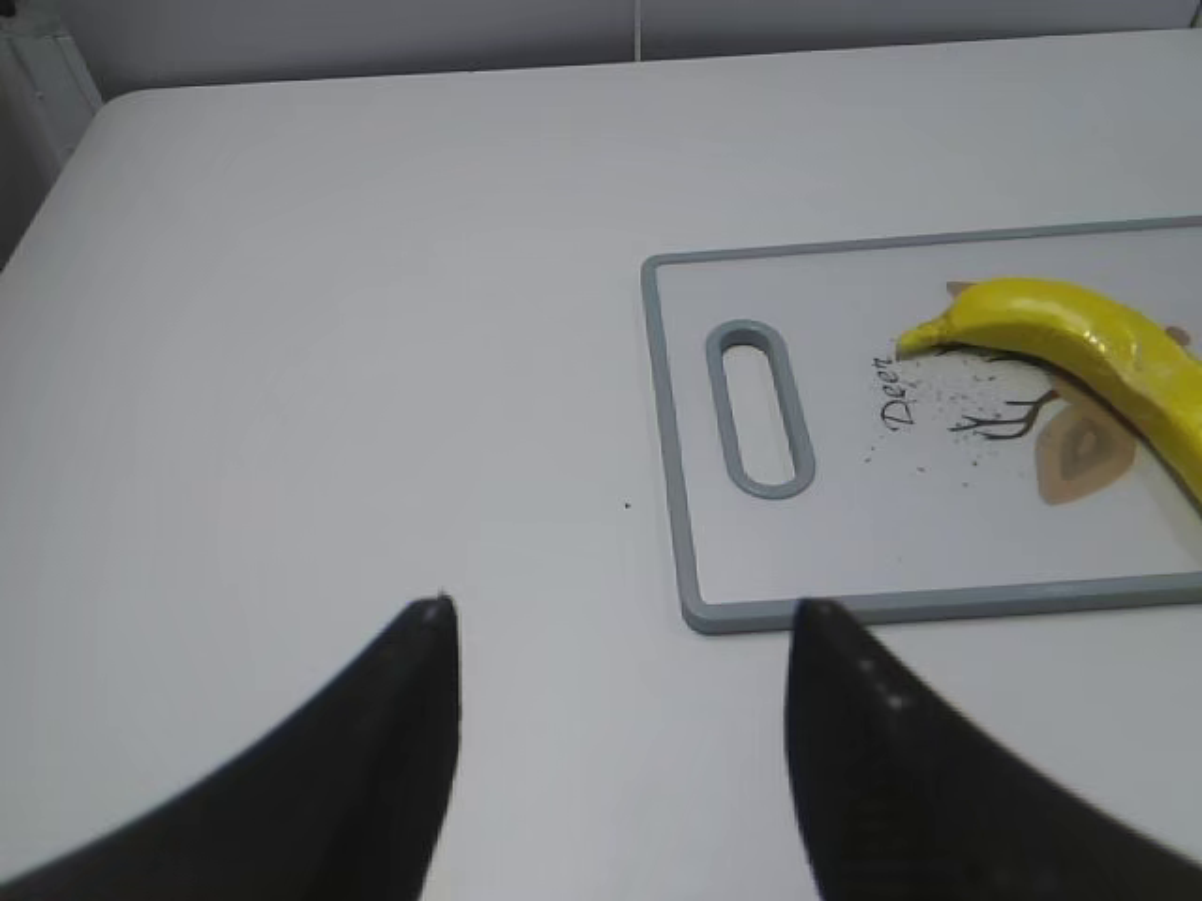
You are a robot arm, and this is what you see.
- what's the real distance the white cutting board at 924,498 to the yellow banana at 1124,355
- Approximately 114 mm.
